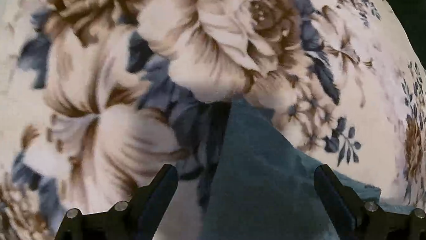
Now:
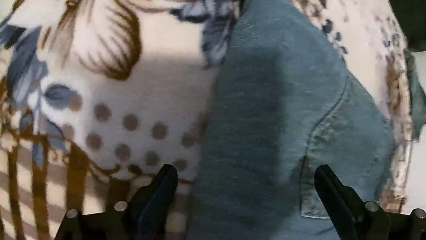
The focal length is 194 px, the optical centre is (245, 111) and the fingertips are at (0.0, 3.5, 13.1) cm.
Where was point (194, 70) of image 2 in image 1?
[194, 220]
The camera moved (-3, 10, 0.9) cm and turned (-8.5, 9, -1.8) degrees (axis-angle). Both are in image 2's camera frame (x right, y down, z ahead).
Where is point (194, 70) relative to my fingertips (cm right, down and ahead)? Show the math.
In image 1: (194, 220)
Lens distortion: too large to triangulate
Depth ≈ 13.4 cm
Right of the camera ≈ -3.7 cm
Down from the camera ≈ -2.9 cm
From the fingertips = (right, down, depth) − fingertips = (-3.7, -2.9, 13.4) − (0.0, 3.5, 13.1) = (-3.7, -6.4, 0.3) cm
Between the fingers? no
